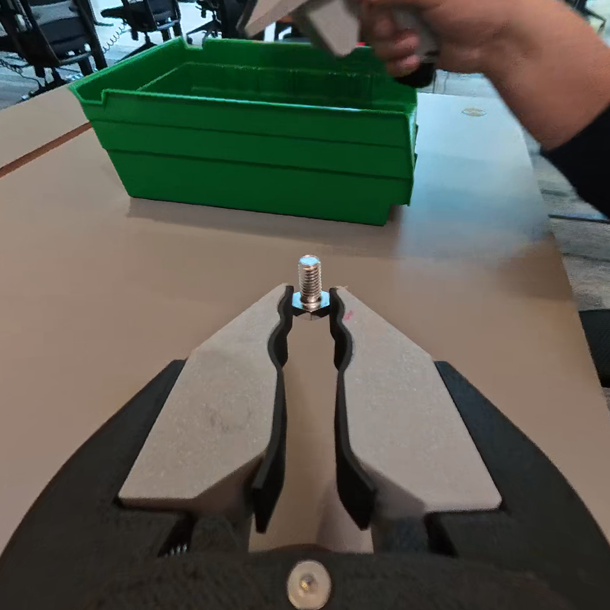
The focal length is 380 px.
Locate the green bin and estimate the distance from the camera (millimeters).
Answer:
[253,147], 324 millimeters

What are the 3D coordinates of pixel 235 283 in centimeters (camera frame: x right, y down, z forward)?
(-5.4, -1.5, 30.0)

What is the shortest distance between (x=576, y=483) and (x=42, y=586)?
0.741 feet

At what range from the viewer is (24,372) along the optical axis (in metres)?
0.240

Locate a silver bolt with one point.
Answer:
(309,283)

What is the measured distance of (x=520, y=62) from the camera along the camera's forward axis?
0.289 m

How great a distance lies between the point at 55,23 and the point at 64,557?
327.9 centimetres

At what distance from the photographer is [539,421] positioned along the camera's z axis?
0.209 m

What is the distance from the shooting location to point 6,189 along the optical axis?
41.4 cm

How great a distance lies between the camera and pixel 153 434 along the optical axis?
75mm

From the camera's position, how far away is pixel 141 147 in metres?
0.350

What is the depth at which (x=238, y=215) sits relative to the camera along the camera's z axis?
375mm

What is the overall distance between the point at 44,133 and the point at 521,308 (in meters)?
0.619

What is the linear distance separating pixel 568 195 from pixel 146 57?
2.208 m

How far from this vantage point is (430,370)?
0.091 metres

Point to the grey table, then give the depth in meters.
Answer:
(59, 287), 0.299 meters

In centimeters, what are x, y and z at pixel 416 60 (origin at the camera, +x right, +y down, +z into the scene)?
(8.8, -18.9, 30.2)
